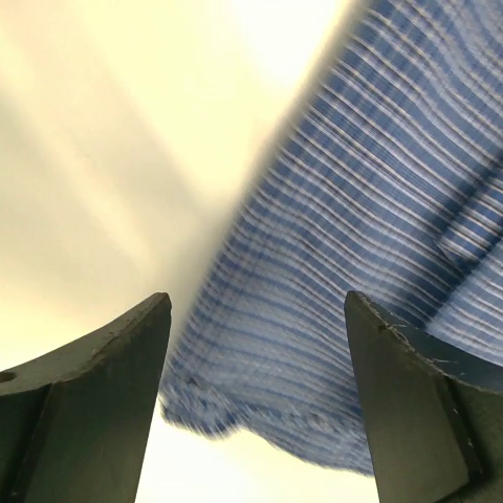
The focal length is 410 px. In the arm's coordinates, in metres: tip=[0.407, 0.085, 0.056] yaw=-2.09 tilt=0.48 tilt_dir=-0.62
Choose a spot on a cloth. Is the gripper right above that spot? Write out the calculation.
Cloth: at (429, 189)
Where the gripper would land: (252, 259)
Error right in the image ≈ 0.073 m
Error up in the image ≈ 0.034 m
Image right, in the arm's axes = (cos(yaw), sin(yaw)) = (cos(-2.09), sin(-2.09)) = (-0.496, -0.868)
Image up, in the arm's axes = (-sin(yaw), cos(yaw)) = (0.868, -0.496)
Move = error right × image right + error up × image up = 0.073 × (-0.496, -0.868) + 0.034 × (0.868, -0.496) = (-0.007, -0.080) m
Target = tip + move = (0.407, 0.085) + (-0.007, -0.080) = (0.400, 0.005) m
Distance to move = √((-0.007)² + (-0.080)²) = 0.080 m
Lined up (within 0.02 m)? 0.080 ≥ 0.02, so no
